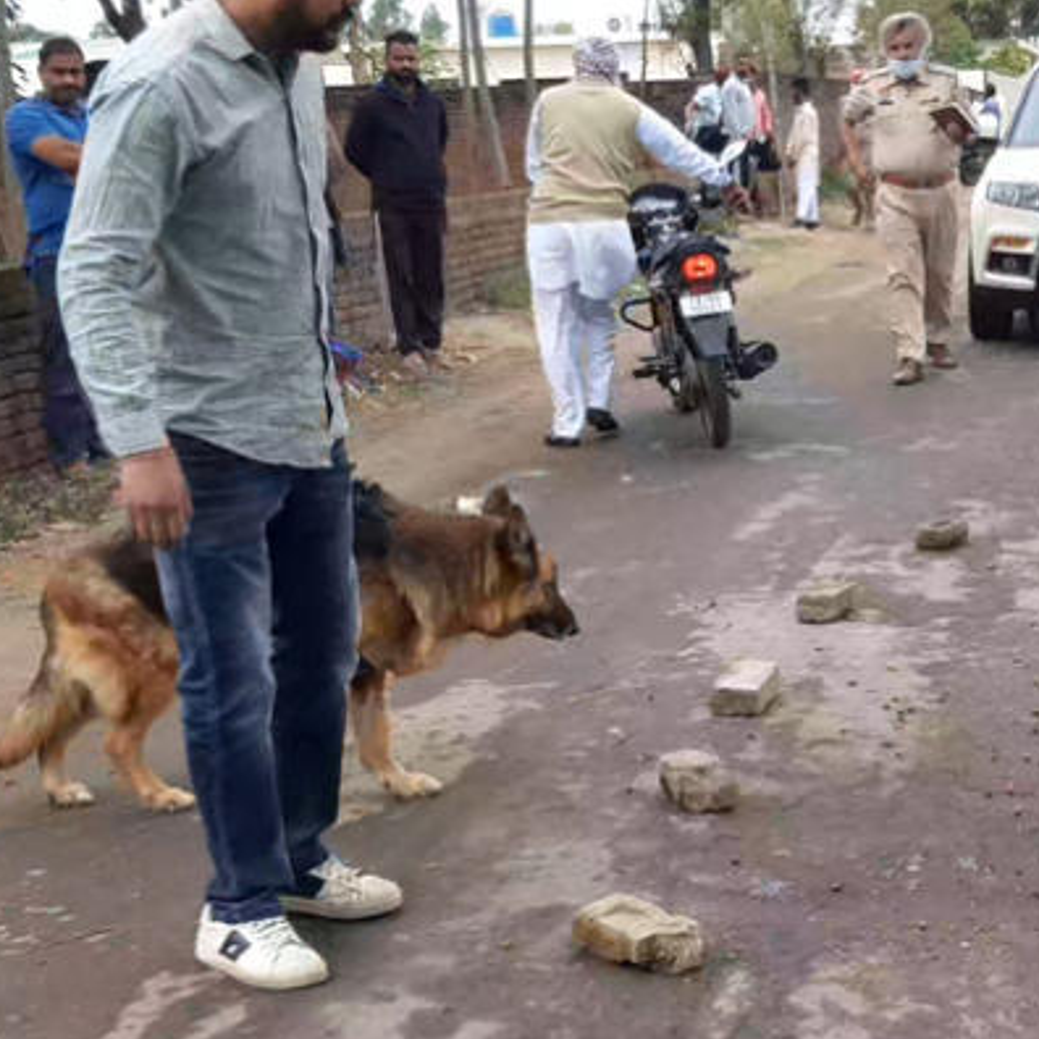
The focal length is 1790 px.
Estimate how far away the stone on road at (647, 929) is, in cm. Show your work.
Edges: (575, 913), (704, 961)
Physical size ≈ 26.9 cm
Size in pixels = √((704 - 575)² + (961 - 913)²) = 138 px
Depth = focal length × physical size / size in pixels = 1790 × 26.9 / 138 = 348.9 cm
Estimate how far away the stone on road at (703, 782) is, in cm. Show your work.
Edges: (658, 781), (738, 781)
Physical size ≈ 19.3 cm
Size in pixels = 738 - 658 = 80 px
Depth = focal length × physical size / size in pixels = 1790 × 19.3 / 80 = 431.8 cm
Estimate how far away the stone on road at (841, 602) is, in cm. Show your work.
Edges: (794, 605), (878, 598)
Physical size ≈ 28.3 cm
Size in pixels = √((878 - 794)² + (605 - 598)²) = 84 px
Depth = focal length × physical size / size in pixels = 1790 × 28.3 / 84 = 603.1 cm
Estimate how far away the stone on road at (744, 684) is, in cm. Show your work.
Edges: (711, 688), (780, 688)
Physical size ≈ 19.3 cm
Size in pixels = 780 - 711 = 69 px
Depth = focal length × physical size / size in pixels = 1790 × 19.3 / 69 = 500.7 cm
